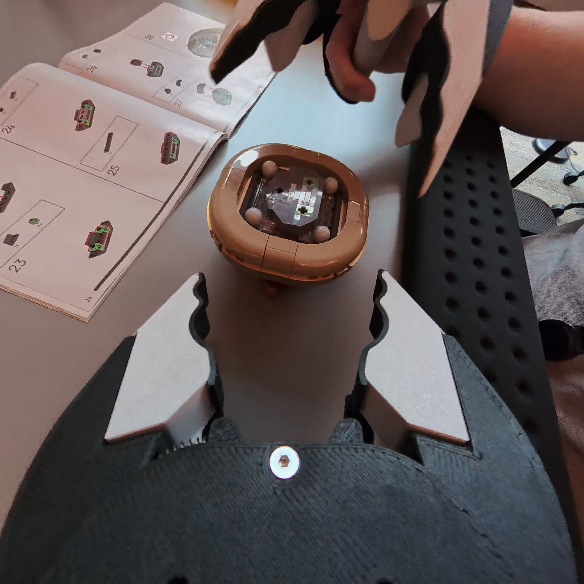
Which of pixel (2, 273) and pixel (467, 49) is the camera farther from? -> pixel (2, 273)
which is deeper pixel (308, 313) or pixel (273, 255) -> pixel (308, 313)
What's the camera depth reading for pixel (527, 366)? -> 15.9 cm
